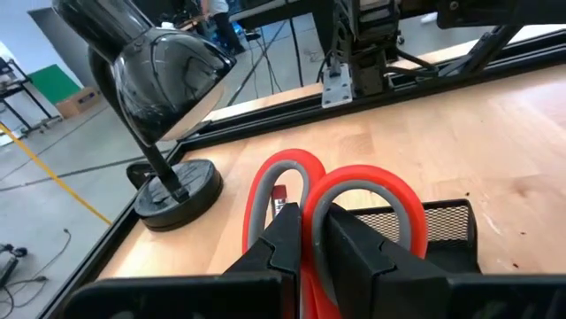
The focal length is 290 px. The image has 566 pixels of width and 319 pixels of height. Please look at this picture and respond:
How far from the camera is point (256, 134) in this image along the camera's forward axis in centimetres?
51.7

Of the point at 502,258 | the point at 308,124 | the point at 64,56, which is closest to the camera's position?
the point at 502,258

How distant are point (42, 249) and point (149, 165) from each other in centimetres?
236.0

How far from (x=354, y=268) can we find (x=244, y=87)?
3397 mm

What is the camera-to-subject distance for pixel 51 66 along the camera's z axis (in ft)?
16.318

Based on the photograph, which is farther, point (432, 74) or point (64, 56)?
point (64, 56)

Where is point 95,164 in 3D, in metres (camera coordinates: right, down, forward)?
(-2.167, 0.021, 3.233)

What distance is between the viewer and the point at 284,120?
0.495 m

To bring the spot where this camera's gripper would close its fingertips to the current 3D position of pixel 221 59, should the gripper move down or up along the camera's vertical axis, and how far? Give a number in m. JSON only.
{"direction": "up", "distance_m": 0.117}

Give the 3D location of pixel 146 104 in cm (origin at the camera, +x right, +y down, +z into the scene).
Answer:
(-12.8, -5.3, 26.1)

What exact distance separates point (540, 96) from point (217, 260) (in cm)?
43.0

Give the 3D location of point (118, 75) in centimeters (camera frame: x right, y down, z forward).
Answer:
(-15.5, -8.1, 26.5)

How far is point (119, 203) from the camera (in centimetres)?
230.5

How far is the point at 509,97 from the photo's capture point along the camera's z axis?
36.4 centimetres

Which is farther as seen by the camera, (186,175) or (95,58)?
(186,175)

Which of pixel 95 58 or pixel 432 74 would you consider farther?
pixel 432 74

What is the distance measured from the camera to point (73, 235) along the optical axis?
2.134 metres

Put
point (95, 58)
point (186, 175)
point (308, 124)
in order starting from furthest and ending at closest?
1. point (308, 124)
2. point (186, 175)
3. point (95, 58)

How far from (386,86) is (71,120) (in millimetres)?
6298

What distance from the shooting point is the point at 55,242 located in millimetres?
2136

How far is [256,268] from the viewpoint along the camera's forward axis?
6.1 centimetres

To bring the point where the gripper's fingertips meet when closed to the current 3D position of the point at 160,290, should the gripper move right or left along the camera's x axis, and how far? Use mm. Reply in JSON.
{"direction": "left", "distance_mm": 26}

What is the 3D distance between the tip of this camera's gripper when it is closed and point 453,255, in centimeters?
17.0

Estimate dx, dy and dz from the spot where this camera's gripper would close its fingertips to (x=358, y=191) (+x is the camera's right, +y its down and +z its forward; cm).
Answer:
(7.1, 1.4, 21.0)

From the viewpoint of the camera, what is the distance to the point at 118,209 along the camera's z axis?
2217 millimetres

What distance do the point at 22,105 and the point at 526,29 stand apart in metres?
6.756

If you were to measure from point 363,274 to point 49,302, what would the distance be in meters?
0.393
